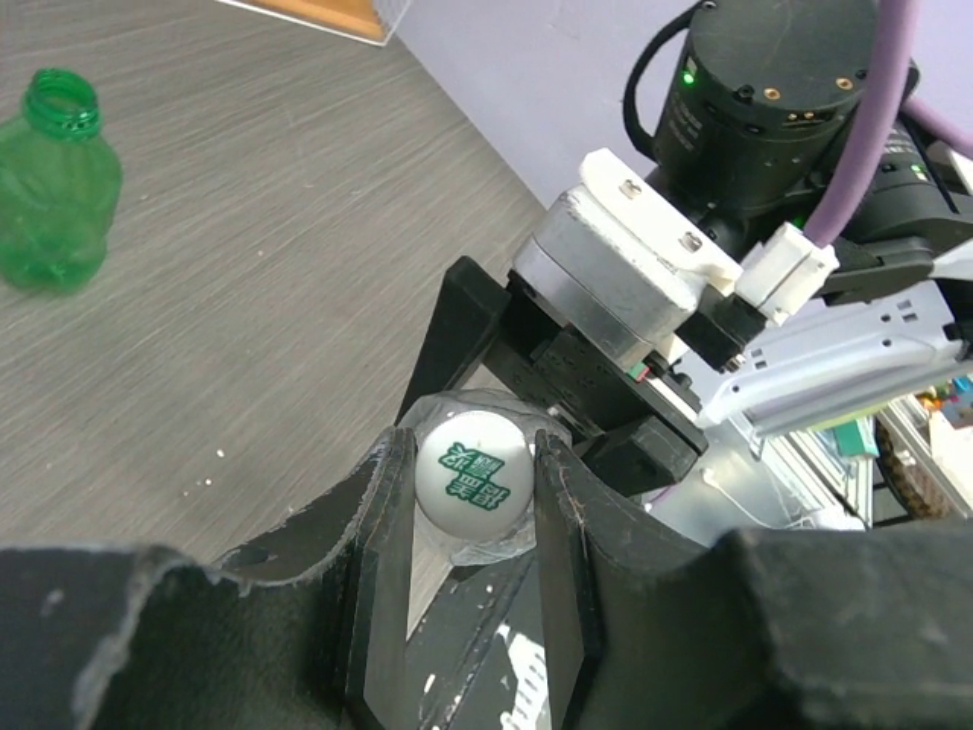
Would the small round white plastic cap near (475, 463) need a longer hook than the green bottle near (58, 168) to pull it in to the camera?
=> no
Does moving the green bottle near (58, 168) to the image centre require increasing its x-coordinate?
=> yes
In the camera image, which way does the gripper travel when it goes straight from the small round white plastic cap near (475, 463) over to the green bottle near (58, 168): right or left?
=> left
